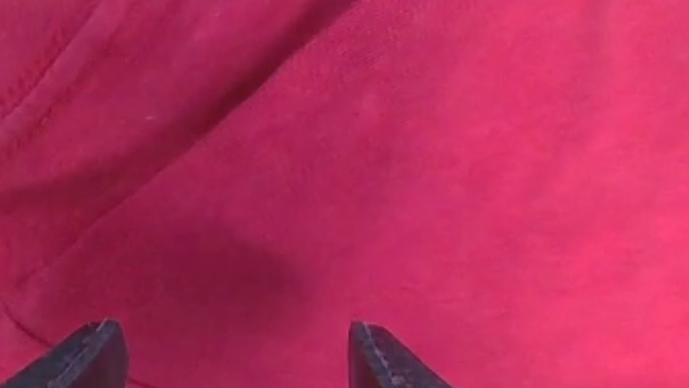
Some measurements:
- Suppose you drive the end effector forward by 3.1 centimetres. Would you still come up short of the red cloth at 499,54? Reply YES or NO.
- YES
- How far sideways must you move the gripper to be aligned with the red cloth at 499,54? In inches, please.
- My estimate is 2.1 inches right.
